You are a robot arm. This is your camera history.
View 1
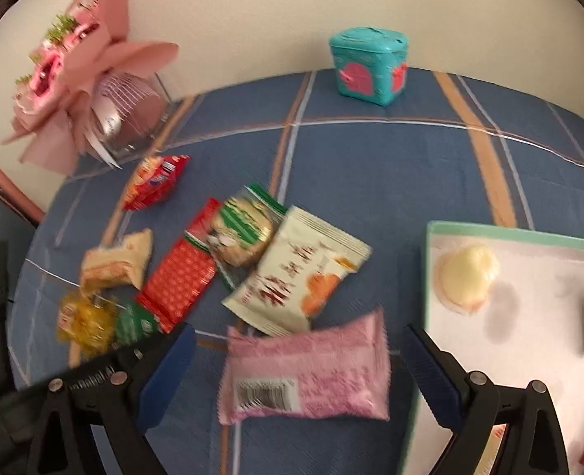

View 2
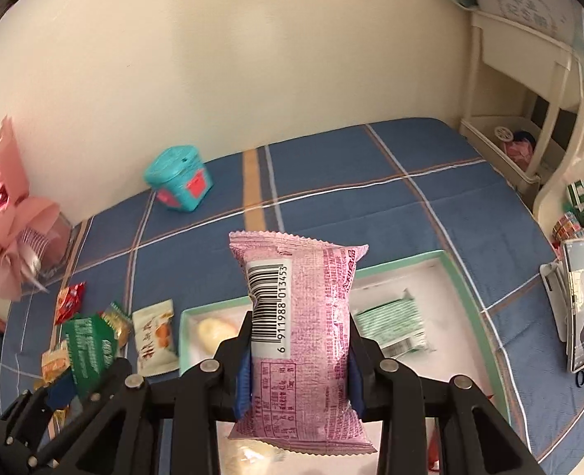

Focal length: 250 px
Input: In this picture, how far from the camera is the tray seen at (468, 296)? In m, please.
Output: 0.204
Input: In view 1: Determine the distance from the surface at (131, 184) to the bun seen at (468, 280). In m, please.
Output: 0.313
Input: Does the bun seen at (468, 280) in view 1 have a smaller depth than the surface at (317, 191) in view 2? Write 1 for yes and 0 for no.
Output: 1
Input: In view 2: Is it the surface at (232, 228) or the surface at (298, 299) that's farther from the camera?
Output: surface at (232, 228)
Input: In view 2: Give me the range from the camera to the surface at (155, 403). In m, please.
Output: 0.058
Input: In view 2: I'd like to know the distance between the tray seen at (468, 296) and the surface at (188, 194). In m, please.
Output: 0.402
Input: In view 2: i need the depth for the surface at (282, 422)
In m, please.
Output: 0.074
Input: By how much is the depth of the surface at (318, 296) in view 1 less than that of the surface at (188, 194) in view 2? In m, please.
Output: 0.217
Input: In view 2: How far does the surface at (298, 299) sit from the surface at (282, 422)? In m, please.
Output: 0.048
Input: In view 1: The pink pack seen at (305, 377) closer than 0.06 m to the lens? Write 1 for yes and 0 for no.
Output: 0
